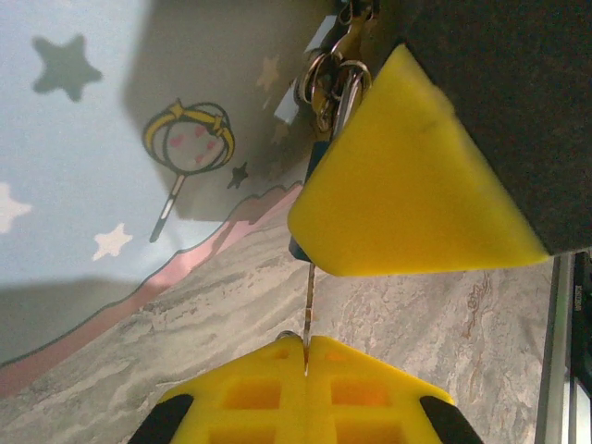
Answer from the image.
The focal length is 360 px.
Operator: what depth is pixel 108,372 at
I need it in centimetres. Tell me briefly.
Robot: About 11.4 cm.
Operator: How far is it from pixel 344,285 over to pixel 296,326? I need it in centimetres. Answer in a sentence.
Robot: The distance is about 4.0 cm.
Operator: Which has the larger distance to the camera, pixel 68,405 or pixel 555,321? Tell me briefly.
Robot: Looks like pixel 555,321.
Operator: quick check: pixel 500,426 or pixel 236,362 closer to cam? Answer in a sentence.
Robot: That would be pixel 236,362.
